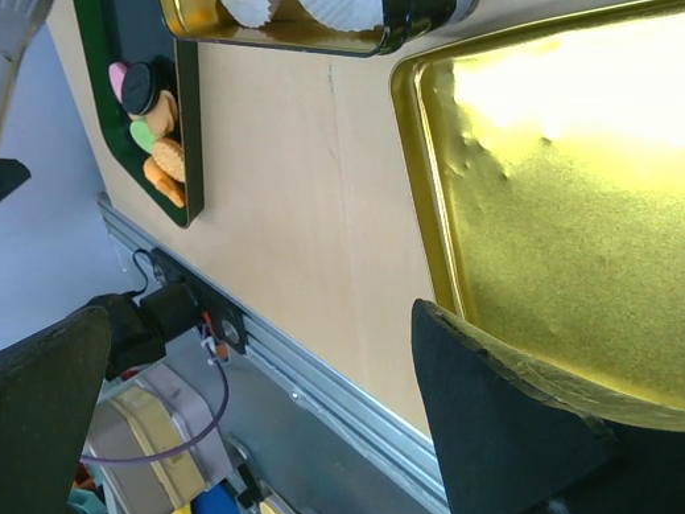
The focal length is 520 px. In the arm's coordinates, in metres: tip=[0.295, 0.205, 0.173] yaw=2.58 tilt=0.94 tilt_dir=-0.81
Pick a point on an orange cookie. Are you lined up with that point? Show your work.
Orange cookie: at (166, 151)
Spot straight below the gripper: (541, 158)
Error right in the image ≈ -0.305 m
Error up in the image ≈ -0.113 m
Image right, in the arm's axes = (cos(yaw), sin(yaw)) = (cos(2.58), sin(2.58)) = (-0.846, 0.533)
Image up, in the arm's axes = (-sin(yaw), cos(yaw)) = (-0.533, -0.846)
Move = error right × image right + error up × image up = -0.305 × (-0.846, 0.533) + (-0.113) × (-0.533, -0.846) = (0.318, -0.067) m
Target = tip + move = (0.295, 0.205) + (0.318, -0.067) = (0.613, 0.138) m
Length of the move = √(0.318² + (-0.067)²) = 0.325 m
Lined up (within 0.02 m)? 0.325 ≥ 0.02, so no
